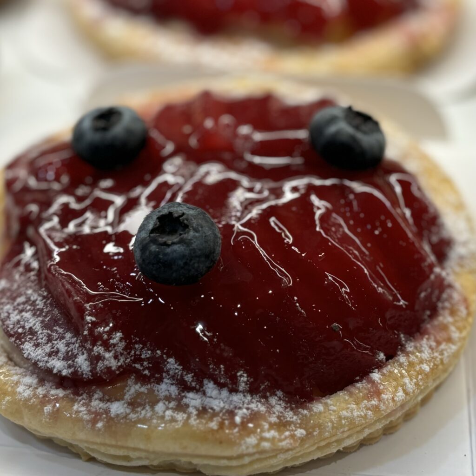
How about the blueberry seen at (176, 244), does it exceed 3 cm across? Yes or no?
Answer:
No.
